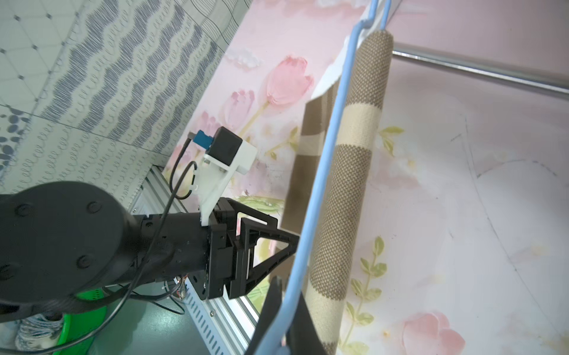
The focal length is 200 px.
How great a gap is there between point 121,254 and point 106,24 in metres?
0.514

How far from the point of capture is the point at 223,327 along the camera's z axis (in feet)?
1.242

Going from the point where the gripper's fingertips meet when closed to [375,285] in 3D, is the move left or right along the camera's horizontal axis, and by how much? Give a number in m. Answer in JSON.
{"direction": "right", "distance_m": 0.130}

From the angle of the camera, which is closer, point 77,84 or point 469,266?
point 469,266

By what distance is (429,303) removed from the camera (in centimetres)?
24.9

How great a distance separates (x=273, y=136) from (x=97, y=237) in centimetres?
33.4

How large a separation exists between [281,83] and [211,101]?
217 mm

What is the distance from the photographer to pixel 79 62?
1.343ft

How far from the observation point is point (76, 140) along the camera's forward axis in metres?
0.465

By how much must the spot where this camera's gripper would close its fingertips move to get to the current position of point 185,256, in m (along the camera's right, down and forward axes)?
(-0.089, 0.021, 0.089)

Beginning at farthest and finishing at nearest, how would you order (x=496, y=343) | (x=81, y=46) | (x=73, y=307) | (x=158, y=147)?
(x=158, y=147) → (x=81, y=46) → (x=496, y=343) → (x=73, y=307)

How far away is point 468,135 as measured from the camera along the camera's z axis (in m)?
0.264

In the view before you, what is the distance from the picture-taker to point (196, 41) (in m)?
0.544

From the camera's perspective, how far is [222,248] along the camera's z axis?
0.590 feet

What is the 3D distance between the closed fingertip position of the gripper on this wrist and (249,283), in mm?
117

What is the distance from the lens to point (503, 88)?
0.844 feet

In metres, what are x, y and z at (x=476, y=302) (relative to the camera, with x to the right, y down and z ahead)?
(0.225, 0.139, 0.230)

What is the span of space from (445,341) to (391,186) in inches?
7.10

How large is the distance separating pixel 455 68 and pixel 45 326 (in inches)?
37.38

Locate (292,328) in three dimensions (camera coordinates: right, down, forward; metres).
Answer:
(0.003, 0.046, 0.064)

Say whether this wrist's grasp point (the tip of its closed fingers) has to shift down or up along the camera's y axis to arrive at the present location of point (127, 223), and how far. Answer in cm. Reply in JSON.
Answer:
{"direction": "up", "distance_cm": 2.1}

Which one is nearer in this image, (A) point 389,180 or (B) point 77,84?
(A) point 389,180

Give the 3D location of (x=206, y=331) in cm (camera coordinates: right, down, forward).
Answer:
(-14.9, 29.1, 39.4)

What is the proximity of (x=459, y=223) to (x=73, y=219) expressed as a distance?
368mm

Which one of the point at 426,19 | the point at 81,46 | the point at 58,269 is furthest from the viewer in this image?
the point at 81,46

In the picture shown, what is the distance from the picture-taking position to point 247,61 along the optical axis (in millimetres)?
506

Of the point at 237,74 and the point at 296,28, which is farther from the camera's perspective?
the point at 237,74
